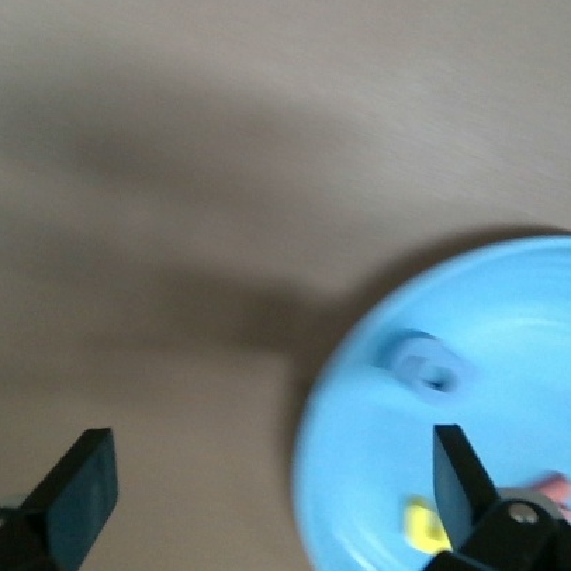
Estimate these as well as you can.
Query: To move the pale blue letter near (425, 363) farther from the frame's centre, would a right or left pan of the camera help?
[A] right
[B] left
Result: B
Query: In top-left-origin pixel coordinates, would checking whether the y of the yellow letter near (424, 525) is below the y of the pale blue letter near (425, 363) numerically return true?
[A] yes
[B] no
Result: B
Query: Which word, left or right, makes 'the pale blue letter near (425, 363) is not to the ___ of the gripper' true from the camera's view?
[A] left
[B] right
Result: A
